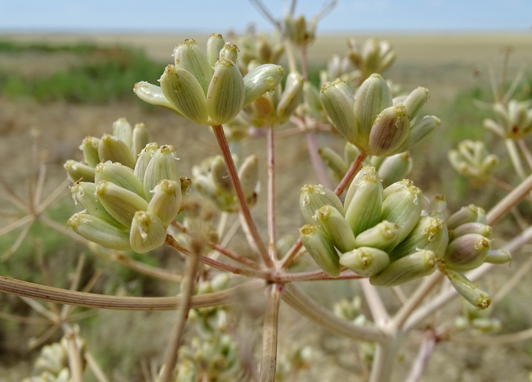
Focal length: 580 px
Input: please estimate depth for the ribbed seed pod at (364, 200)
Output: Roughly 77 mm
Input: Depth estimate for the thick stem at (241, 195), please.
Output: Roughly 89 mm
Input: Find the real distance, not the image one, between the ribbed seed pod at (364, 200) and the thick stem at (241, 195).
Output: Roughly 21 mm
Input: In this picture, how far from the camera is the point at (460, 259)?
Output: Roughly 84 mm
